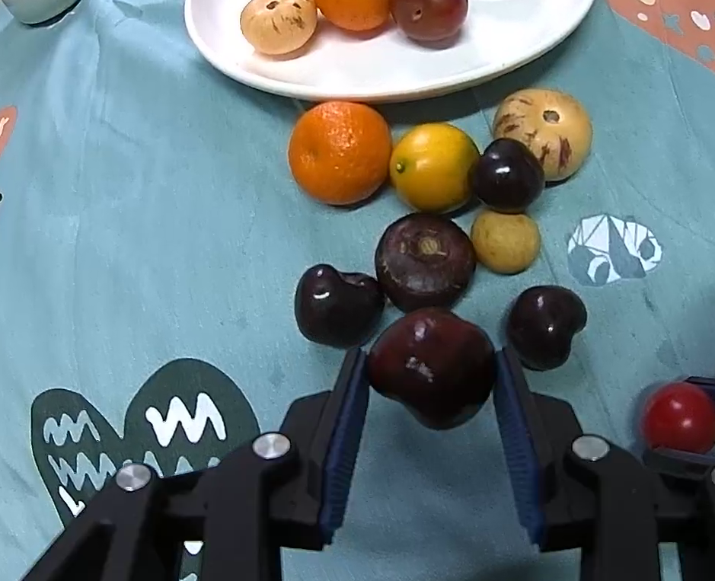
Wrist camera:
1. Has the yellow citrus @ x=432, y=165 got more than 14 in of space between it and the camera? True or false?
false
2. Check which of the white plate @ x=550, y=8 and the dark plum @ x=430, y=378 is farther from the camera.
the white plate
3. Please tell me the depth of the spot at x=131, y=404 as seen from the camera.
7.9 in
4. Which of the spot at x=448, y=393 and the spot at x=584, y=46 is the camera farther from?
the spot at x=584, y=46
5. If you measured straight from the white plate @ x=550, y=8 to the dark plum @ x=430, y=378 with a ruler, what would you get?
9.0 in
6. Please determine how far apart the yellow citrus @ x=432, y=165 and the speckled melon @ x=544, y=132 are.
2.0 in
